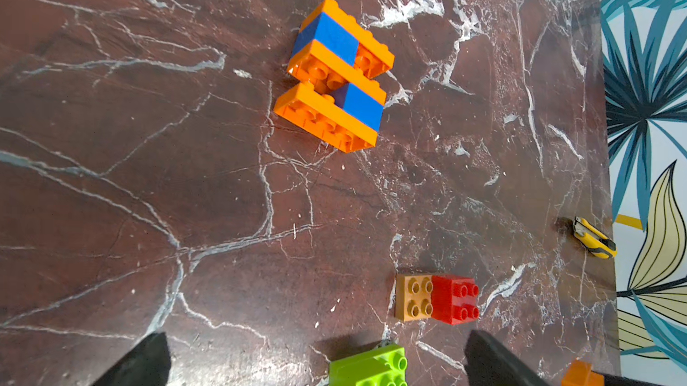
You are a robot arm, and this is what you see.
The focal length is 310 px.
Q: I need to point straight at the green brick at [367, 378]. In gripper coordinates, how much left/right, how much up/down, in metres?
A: right 0.032 m; down 0.104 m
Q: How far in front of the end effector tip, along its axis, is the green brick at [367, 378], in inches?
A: ~2.1 in
